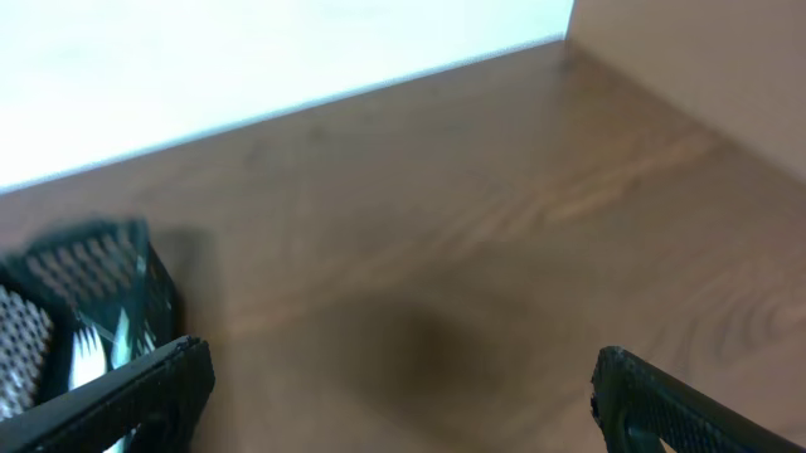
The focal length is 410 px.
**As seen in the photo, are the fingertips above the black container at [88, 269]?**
No.

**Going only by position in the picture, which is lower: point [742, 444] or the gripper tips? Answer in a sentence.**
Point [742, 444] is lower in the picture.

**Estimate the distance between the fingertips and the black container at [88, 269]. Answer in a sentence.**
Distance is 38.2 centimeters.

